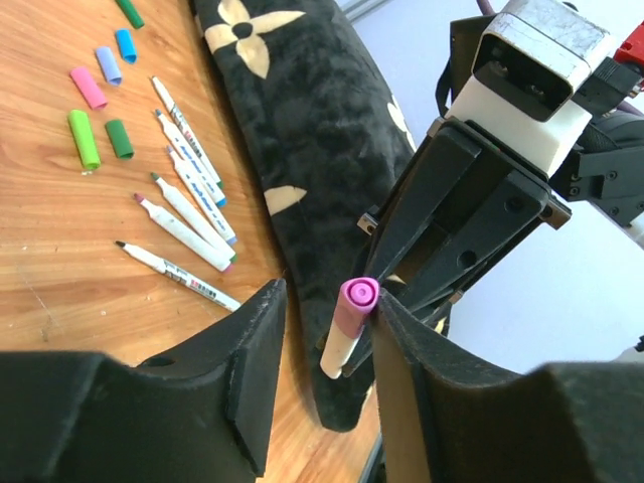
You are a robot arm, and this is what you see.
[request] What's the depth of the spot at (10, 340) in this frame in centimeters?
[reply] 18.9
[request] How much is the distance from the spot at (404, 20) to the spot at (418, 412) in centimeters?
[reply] 87.6
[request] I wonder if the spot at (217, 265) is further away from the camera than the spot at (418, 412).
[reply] yes
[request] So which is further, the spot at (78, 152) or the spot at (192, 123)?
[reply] spot at (192, 123)
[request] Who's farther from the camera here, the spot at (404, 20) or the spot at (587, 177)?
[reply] spot at (404, 20)
